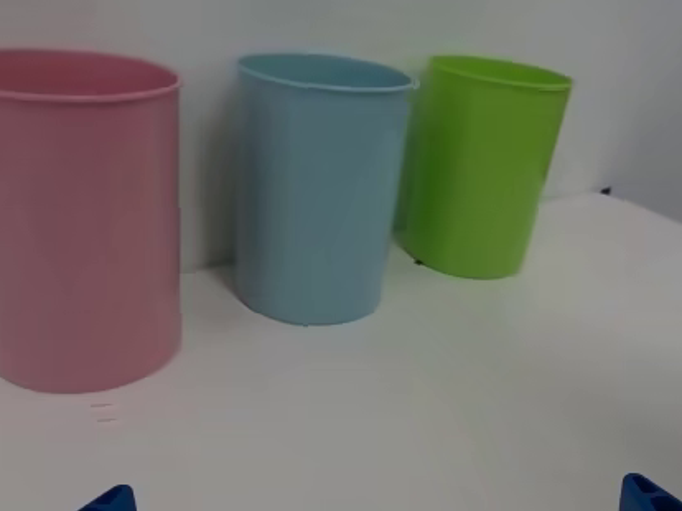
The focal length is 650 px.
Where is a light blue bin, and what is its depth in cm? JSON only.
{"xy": [320, 165], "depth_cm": 54.3}
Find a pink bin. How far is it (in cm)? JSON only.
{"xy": [83, 175], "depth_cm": 41.6}
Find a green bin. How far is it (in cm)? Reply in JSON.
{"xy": [478, 154], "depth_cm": 68.6}
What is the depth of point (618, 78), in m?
0.994
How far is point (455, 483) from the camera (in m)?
0.458
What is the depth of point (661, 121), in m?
1.132
